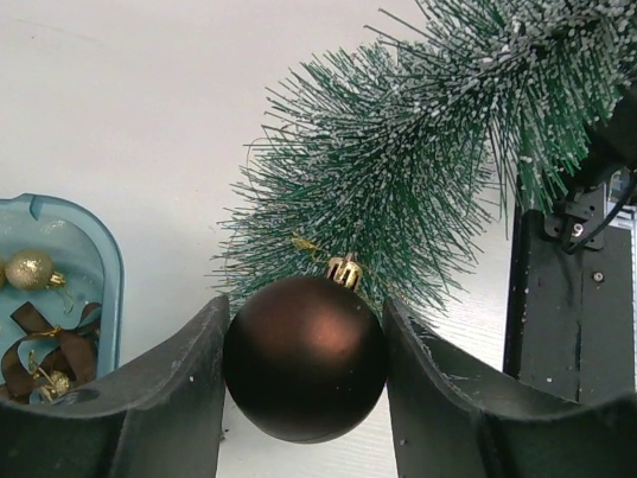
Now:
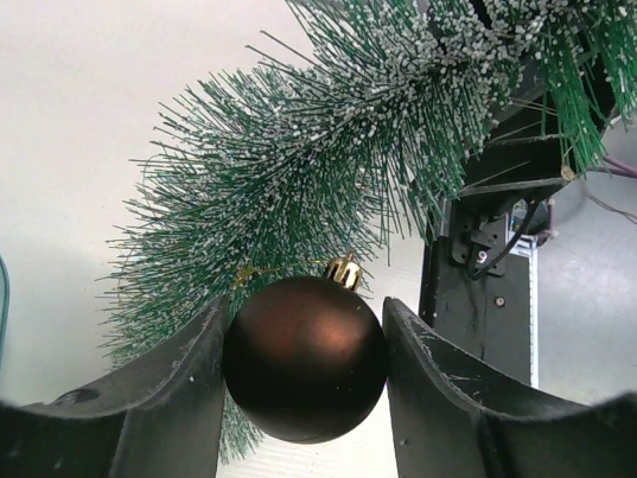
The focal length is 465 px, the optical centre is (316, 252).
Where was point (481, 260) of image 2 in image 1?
[576, 233]
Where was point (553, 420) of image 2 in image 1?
on the gripper
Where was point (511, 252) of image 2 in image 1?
[611, 224]
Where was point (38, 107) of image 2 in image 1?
[135, 99]
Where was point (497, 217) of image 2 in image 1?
[594, 188]
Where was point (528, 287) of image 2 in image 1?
[630, 261]
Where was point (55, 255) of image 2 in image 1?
[156, 237]
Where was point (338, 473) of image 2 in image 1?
hidden
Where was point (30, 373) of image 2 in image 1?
[141, 345]
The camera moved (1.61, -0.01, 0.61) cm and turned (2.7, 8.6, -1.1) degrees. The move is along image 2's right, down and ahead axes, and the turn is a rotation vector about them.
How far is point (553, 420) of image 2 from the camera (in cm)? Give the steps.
In image 1: it moves with the camera, so can't triangulate
Depth ≈ 4.3 cm
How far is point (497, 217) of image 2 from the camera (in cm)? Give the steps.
In image 1: (594, 188)
Lens distortion: small
Without the rotation = (594, 188) rotated by (-2.7, -8.6, 1.1) degrees = (506, 218)
Shift in x = 506 - 497 = 9 px, too small to triangulate
Depth ≈ 54.7 cm
